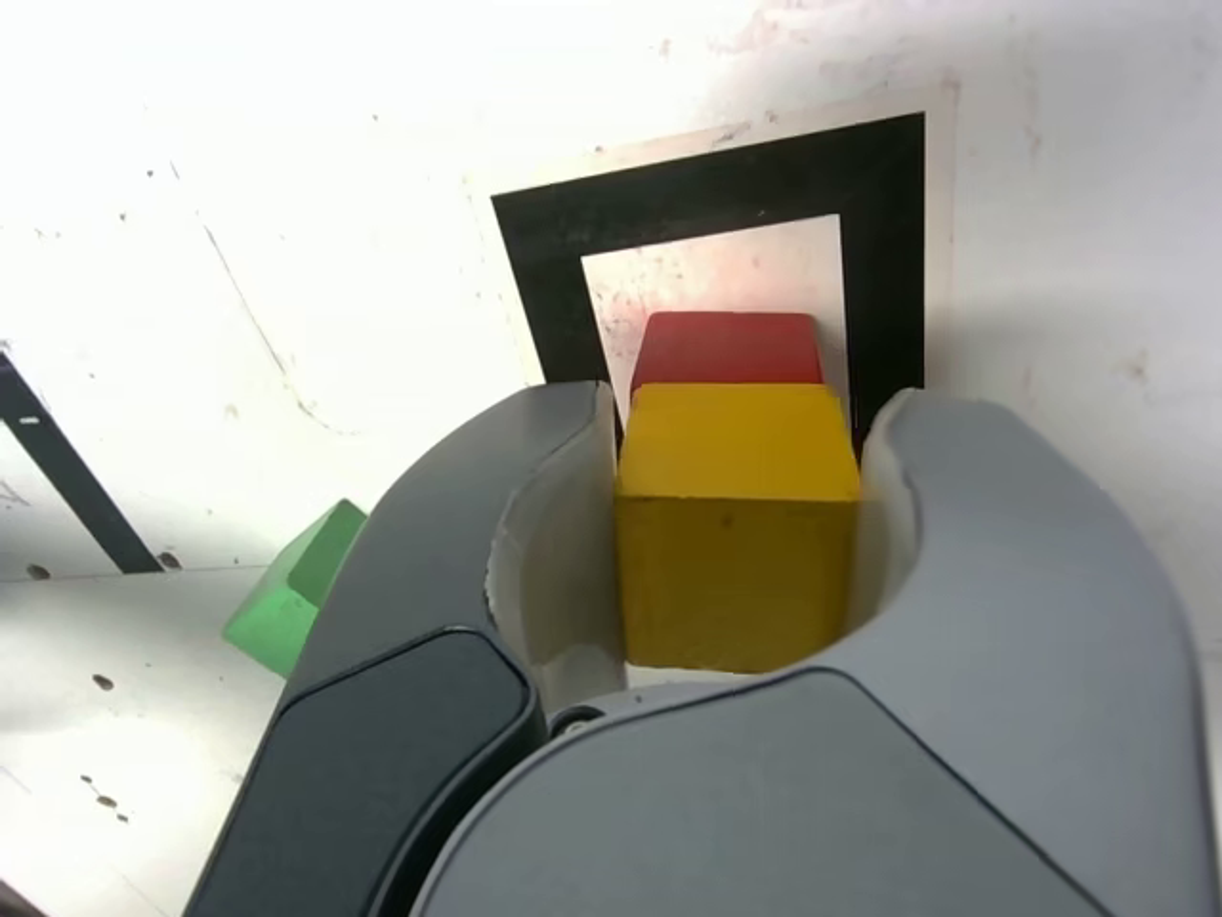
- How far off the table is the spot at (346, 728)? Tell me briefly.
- Measured up from the table, the spot at (346, 728) is at 13.9 centimetres.
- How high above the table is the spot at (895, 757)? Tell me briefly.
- The spot at (895, 757) is 14.0 centimetres above the table.
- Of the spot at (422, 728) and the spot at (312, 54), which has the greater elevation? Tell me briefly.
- The one that's higher is the spot at (422, 728).
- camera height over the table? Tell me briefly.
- The lens's height over the table is 17.6 centimetres.
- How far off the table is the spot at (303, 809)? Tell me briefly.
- Relative to the table, the height of the spot at (303, 809) is 14.7 centimetres.
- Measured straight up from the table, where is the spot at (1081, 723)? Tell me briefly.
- The spot at (1081, 723) is 13.6 centimetres above the table.
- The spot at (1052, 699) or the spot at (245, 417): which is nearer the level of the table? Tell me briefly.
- Of the spot at (1052, 699) and the spot at (245, 417), the spot at (245, 417) is lower.
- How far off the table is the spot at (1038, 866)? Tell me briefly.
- Measured up from the table, the spot at (1038, 866) is at 14.7 centimetres.
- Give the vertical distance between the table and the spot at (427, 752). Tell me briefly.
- Measured up from the table, the spot at (427, 752) is at 14.1 centimetres.
